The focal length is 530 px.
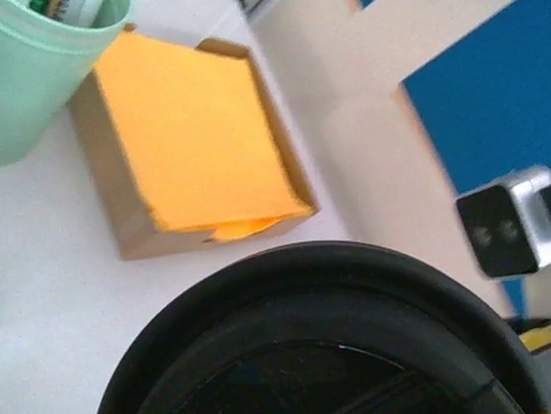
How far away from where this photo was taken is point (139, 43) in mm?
505

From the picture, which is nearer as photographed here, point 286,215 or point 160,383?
point 160,383

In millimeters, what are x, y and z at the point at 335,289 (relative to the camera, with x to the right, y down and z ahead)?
(10, 14, 89)

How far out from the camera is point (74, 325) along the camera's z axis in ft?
1.284

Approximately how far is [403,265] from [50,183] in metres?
0.397

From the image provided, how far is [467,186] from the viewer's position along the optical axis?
64.0cm

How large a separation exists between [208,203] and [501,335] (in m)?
0.401

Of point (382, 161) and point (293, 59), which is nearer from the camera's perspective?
point (382, 161)

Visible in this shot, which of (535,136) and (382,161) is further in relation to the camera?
(382,161)

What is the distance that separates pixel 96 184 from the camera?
18.04 inches

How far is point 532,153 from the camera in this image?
23.19 inches

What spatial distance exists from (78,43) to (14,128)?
0.095m

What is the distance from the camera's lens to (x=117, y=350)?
404 mm

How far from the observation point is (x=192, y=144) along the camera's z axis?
50.3 centimetres

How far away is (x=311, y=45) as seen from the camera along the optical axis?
768 millimetres

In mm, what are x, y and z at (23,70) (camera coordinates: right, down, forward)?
(-148, -80, 329)

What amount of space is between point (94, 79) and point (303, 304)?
409 mm

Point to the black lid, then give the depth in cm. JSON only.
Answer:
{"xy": [331, 355], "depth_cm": 8.3}
